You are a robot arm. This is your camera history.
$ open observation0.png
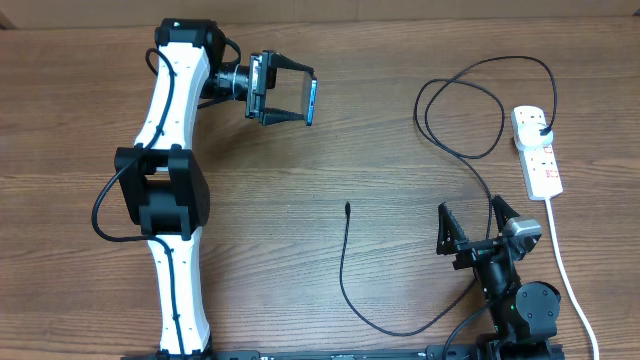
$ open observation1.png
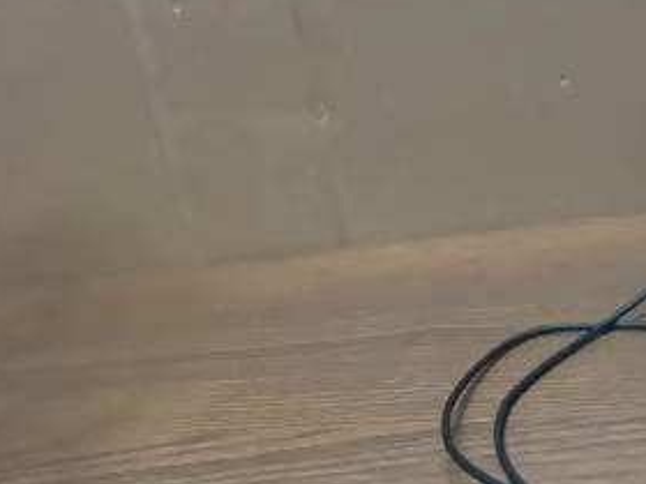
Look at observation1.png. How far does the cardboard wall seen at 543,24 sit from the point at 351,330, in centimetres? 26.8 centimeters
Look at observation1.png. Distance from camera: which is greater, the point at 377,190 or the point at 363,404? The point at 377,190
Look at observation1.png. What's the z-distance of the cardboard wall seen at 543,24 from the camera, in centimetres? 55.6 centimeters
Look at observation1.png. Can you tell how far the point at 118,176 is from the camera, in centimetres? 69.1 centimeters
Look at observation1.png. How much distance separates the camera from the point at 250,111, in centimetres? 63.8 centimeters
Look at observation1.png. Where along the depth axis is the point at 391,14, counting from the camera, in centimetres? 58.1 centimeters
